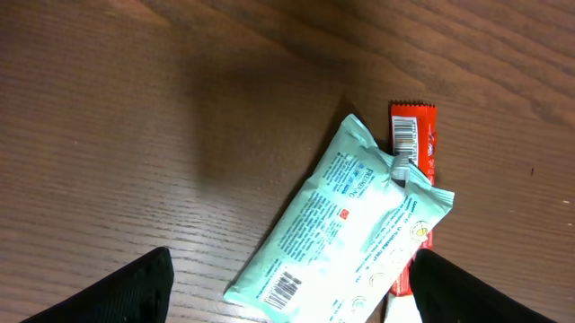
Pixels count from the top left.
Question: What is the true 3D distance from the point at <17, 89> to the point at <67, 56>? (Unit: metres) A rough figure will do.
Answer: 0.03 m

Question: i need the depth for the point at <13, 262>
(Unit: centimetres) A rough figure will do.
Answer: 16 cm

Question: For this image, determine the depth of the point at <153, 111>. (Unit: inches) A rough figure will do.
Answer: 6 in

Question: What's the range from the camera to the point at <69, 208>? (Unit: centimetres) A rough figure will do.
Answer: 16 cm

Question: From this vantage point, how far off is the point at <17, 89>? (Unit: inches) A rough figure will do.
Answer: 6 in

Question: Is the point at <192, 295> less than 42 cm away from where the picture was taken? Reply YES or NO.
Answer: YES

